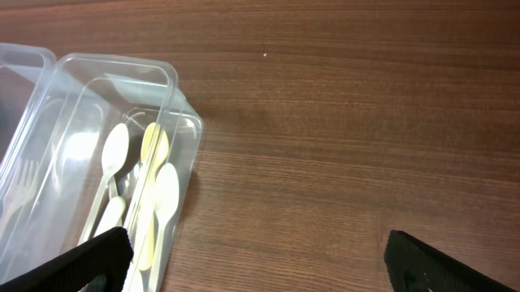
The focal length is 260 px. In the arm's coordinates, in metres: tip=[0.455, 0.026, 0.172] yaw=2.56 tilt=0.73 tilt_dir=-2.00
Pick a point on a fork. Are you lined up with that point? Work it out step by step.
Fork: at (20, 194)
Spot straight below the gripper: (282, 231)
Gap right in the image ≈ -0.246 m
Gap up in the image ≈ 0.031 m
Image right, in the arm's axes = (cos(yaw), sin(yaw)) = (cos(2.56), sin(2.56)) = (-0.836, 0.549)
Image up, in the arm's axes = (-sin(yaw), cos(yaw)) = (-0.549, -0.836)
Move = gap right × image right + gap up × image up = -0.246 × (-0.836, 0.549) + 0.031 × (-0.549, -0.836) = (0.189, -0.161) m
Goal = tip + move = (0.455, 0.026) + (0.189, -0.161) = (0.644, -0.135) m
Length of the move = √(0.189² + (-0.161)²) = 0.248 m
Lined up (within 0.02 m)? 0.248 ≥ 0.02, so no
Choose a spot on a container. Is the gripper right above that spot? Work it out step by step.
Container: at (106, 90)
Spot straight below the gripper: (282, 231)
Gap right in the image ≈ -0.194 m
Gap up in the image ≈ 0.149 m
Image right, in the arm's axes = (cos(yaw), sin(yaw)) = (cos(2.56), sin(2.56)) = (-0.836, 0.549)
Image up, in the arm's axes = (-sin(yaw), cos(yaw)) = (-0.549, -0.836)
Move = gap right × image right + gap up × image up = -0.194 × (-0.836, 0.549) + 0.149 × (-0.549, -0.836) = (0.080, -0.231) m
Goal = tip + move = (0.455, 0.026) + (0.080, -0.231) = (0.535, -0.205) m
Length of the move = √(0.080² + (-0.231)²) = 0.244 m
Lined up (within 0.02 m)? 0.244 ≥ 0.02, so no
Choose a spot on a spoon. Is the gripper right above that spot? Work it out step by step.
Spoon: at (116, 144)
Spot straight below the gripper: (282, 231)
Gap right in the image ≈ -0.189 m
Gap up in the image ≈ 0.093 m
Image right, in the arm's axes = (cos(yaw), sin(yaw)) = (cos(2.56), sin(2.56)) = (-0.836, 0.549)
Image up, in the arm's axes = (-sin(yaw), cos(yaw)) = (-0.549, -0.836)
Move = gap right × image right + gap up × image up = -0.189 × (-0.836, 0.549) + 0.093 × (-0.549, -0.836) = (0.107, -0.182) m
Goal = tip + move = (0.455, 0.026) + (0.107, -0.182) = (0.562, -0.156) m
Length of the move = √(0.107² + (-0.182)²) = 0.211 m
Lined up (within 0.02 m)? 0.211 ≥ 0.02, so no
